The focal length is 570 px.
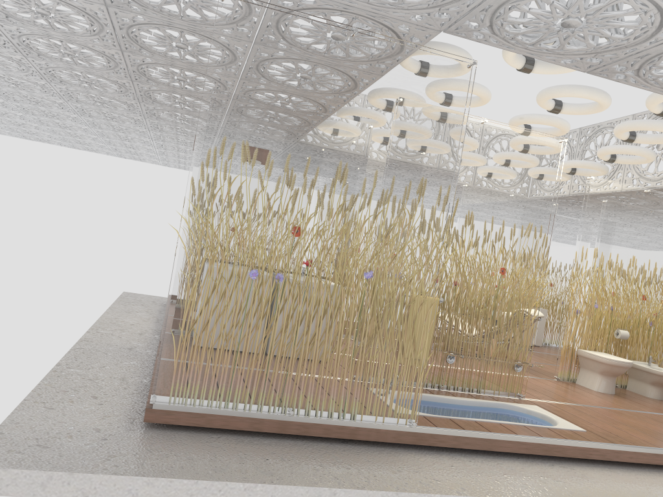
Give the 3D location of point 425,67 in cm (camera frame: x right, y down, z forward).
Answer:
(64, -124, 393)

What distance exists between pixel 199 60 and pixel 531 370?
5676 mm

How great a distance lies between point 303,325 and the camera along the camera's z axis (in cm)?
377

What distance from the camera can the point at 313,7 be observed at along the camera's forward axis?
4.04m

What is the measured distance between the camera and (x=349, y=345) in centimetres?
386

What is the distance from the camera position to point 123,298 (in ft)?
30.2

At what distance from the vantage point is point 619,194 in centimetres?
731

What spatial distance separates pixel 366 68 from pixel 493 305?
2774 mm

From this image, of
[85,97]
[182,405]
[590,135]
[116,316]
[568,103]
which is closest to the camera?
[182,405]

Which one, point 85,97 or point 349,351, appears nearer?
point 349,351

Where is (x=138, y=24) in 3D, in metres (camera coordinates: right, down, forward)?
(-1.68, -1.95, 5.01)

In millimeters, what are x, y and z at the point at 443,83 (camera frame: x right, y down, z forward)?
(771, -1142, 3962)

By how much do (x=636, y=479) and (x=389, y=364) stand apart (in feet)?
6.83

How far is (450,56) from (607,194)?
4.29 m

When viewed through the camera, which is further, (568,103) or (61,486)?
(568,103)

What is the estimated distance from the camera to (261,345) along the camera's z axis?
12.2 ft

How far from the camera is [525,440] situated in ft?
13.9

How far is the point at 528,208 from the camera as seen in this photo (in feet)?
18.3

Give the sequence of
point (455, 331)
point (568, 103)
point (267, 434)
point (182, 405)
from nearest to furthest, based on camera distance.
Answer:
1. point (182, 405)
2. point (267, 434)
3. point (455, 331)
4. point (568, 103)

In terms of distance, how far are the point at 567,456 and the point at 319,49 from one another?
3473 millimetres

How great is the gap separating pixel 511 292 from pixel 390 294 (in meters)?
2.13

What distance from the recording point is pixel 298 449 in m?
3.67

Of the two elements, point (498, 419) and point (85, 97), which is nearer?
point (498, 419)
